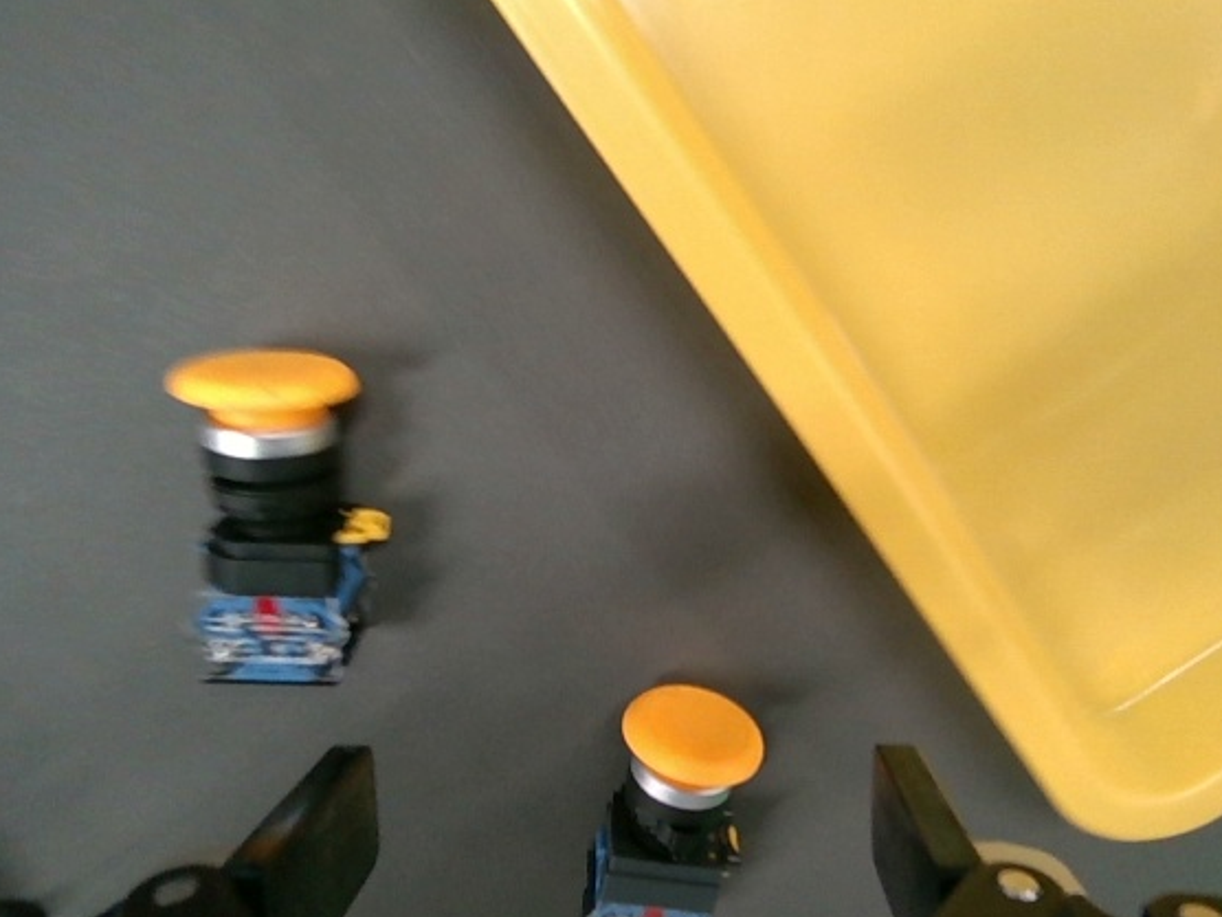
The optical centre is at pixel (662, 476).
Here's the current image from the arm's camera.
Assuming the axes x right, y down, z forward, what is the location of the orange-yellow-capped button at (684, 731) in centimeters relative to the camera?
(0.6, 6.8, 22.8)
